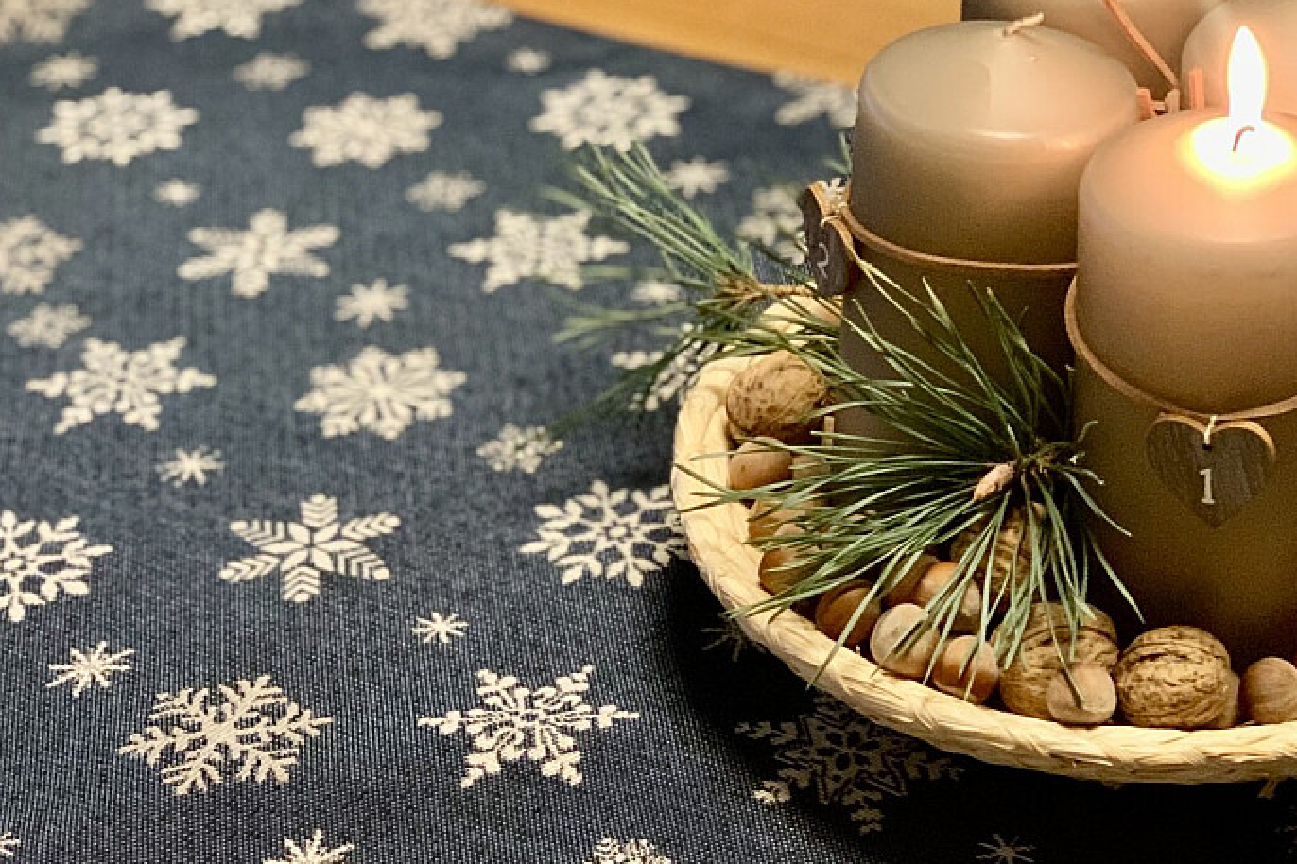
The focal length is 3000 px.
Prompt: What width must the gripper clear to close on the wooden heart tag near [1210, 464] in centimetres? Leave out the unit.
Response: 3

Prompt: how far away is the wooden heart tag near [1210, 464] from the camera in this shot
Report lengths in centimetres. Leave out the unit.
Response: 69

